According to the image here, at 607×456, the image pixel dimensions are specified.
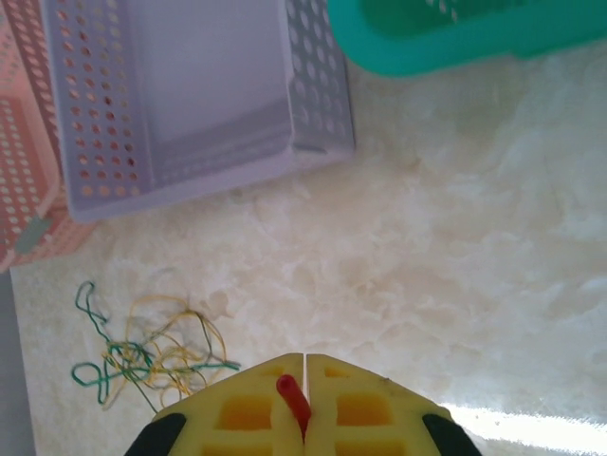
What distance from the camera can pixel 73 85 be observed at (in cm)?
33.6

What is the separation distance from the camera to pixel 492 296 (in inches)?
8.50

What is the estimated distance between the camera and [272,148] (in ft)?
0.970

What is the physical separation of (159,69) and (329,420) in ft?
1.272

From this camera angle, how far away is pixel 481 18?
115 mm

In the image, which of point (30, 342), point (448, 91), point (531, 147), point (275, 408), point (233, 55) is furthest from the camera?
point (30, 342)

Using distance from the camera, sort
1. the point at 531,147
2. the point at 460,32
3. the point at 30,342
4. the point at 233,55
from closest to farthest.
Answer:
the point at 460,32, the point at 531,147, the point at 233,55, the point at 30,342

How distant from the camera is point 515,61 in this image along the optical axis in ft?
0.658

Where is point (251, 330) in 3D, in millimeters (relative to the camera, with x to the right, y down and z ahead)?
(-45, 86, 326)

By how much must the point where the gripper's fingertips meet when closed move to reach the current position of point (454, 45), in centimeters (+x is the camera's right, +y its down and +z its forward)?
(4.9, -9.6, 2.7)

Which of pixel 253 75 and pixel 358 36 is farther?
pixel 253 75

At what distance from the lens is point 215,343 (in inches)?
13.93

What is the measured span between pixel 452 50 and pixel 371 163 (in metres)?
0.132

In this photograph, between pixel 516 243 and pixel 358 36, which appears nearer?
pixel 358 36

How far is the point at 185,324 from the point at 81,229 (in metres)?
0.189

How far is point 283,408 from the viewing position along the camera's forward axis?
0.067 metres

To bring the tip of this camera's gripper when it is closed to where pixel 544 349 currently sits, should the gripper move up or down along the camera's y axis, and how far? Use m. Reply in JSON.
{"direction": "down", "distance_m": 0.029}

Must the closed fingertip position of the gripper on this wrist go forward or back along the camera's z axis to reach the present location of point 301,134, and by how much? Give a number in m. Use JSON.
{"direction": "forward", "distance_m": 0.099}

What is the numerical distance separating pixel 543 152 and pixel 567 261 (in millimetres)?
59

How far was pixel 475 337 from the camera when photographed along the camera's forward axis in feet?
0.731

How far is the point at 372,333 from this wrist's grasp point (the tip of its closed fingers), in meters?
0.178

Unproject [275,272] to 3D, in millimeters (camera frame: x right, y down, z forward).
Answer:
(-23, 33, 306)

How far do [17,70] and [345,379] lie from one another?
0.654m

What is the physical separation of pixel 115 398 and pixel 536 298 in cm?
48.6

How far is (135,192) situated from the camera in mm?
372

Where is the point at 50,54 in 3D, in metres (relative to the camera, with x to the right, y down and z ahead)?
(-0.223, -0.156, 0.325)

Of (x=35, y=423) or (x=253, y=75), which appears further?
(x=35, y=423)
